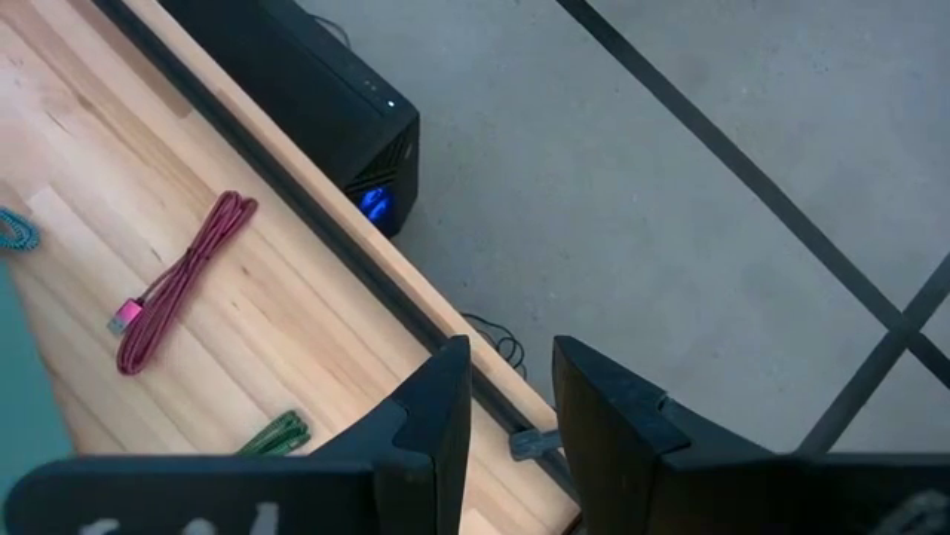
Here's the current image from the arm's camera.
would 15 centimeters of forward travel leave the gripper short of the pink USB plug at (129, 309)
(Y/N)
Y
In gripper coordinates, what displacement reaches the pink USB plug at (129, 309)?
29.2 centimeters to the left / 11.3 centimeters down / 26.1 centimeters forward
